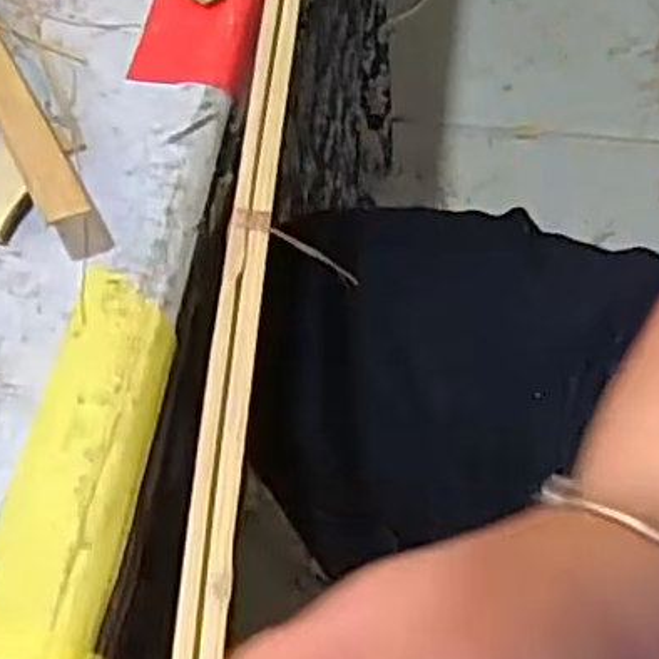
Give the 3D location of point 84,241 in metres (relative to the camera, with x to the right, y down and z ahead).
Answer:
(-0.094, -0.034, 0.398)

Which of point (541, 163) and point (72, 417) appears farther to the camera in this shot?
point (541, 163)

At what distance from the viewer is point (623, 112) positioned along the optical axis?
136.7 centimetres

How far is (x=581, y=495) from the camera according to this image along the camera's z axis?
0.245 meters

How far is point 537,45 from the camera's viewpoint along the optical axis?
1.405 meters

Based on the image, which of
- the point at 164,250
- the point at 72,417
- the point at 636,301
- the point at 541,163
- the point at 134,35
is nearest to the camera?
the point at 72,417

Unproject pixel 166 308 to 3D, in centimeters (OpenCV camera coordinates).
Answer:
(-6.1, -0.8, 38.7)

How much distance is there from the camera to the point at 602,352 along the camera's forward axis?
0.512m

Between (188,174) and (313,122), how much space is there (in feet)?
1.373

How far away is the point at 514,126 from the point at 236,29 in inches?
37.23

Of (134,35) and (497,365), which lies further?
(497,365)

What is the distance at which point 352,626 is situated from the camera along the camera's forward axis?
24.0 centimetres

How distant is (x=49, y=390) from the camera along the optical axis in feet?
1.193

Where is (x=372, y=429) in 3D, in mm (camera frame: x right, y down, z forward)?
(21, 51, 546)

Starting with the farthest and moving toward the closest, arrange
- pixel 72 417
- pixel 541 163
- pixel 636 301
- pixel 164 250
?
pixel 541 163 → pixel 636 301 → pixel 164 250 → pixel 72 417

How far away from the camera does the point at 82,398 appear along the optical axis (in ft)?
1.188

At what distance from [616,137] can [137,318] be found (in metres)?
1.090

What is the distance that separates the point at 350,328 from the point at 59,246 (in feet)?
0.596

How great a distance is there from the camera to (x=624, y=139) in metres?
1.347

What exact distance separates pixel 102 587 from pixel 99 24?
260mm

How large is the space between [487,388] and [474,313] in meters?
0.038

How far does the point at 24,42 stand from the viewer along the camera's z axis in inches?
17.97
